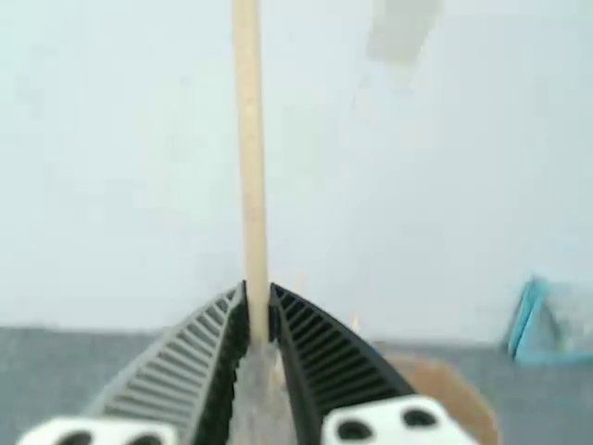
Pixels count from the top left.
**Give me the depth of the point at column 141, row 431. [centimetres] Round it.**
7cm

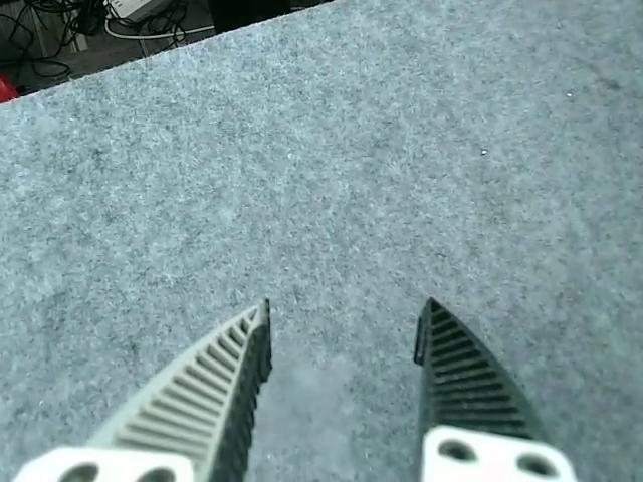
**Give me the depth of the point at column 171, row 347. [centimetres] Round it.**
24cm

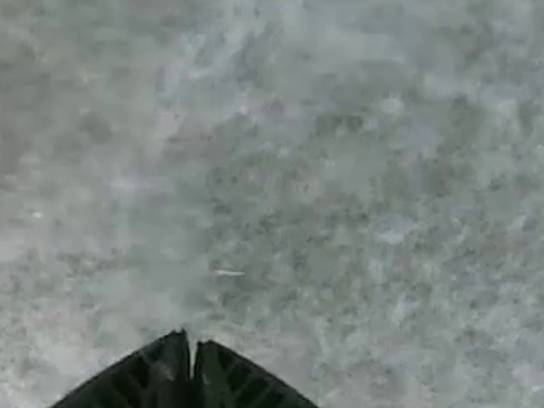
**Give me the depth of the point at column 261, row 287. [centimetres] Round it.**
13cm

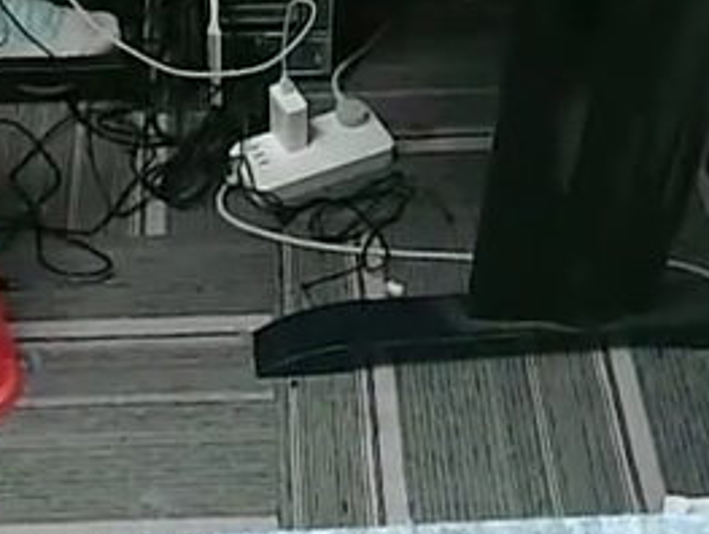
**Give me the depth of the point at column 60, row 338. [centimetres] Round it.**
112cm

